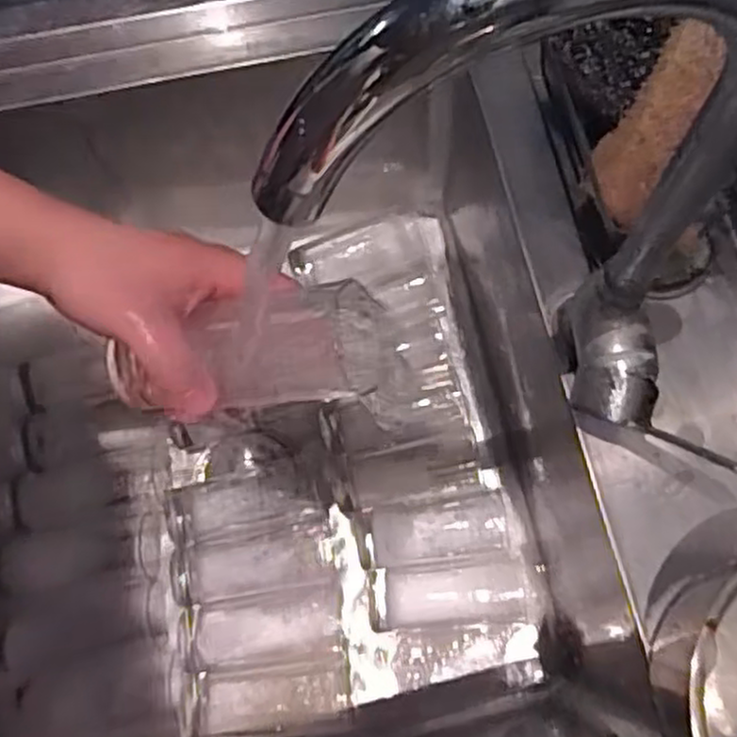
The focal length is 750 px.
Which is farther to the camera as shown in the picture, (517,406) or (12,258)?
(517,406)

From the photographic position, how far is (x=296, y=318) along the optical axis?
0.386 m

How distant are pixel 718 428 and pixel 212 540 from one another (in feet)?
1.523

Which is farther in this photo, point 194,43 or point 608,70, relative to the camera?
point 194,43

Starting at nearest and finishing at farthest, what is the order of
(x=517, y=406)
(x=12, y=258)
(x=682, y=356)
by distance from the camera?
1. (x=12, y=258)
2. (x=682, y=356)
3. (x=517, y=406)

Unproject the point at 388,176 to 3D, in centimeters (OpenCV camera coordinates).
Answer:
(2.4, -21.1, 82.0)

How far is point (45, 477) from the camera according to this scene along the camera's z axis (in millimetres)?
751

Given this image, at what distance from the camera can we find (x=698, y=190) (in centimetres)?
30.2

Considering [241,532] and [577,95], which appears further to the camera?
[241,532]

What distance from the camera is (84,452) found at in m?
0.760

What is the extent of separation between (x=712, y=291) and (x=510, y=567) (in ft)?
1.071

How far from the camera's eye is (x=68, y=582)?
2.367ft

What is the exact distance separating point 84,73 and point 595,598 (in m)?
0.616

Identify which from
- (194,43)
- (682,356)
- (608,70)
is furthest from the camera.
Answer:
(194,43)

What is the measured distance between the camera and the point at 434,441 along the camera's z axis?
28.28 inches

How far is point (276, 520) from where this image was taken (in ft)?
2.400

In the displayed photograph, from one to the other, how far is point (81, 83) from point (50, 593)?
0.447 metres

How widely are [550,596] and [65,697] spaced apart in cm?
43.5

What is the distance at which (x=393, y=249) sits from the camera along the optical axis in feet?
2.541

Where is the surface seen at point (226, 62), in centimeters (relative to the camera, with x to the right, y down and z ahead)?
(-10.2, -22.5, 55.7)

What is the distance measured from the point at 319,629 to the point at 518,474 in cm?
24.0

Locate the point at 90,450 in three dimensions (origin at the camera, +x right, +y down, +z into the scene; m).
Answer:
(-0.268, 0.079, 0.761)

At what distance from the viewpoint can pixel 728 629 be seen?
1.301 feet
